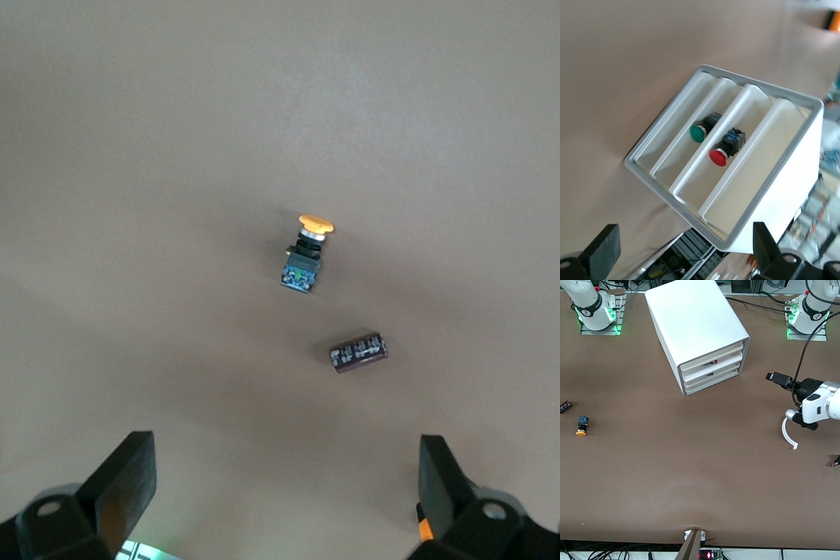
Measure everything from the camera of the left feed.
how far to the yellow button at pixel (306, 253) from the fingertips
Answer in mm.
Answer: 337
